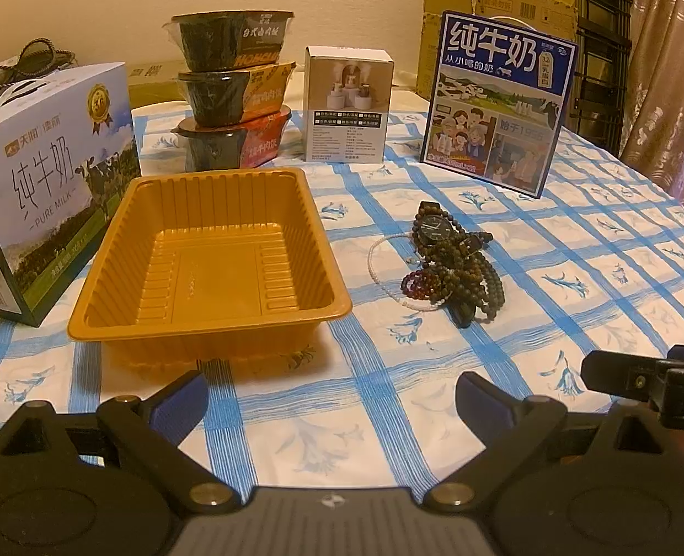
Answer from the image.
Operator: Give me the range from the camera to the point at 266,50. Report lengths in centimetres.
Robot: 55 cm
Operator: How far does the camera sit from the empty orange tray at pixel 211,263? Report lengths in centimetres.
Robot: 43 cm
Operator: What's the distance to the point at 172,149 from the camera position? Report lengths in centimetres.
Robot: 68 cm
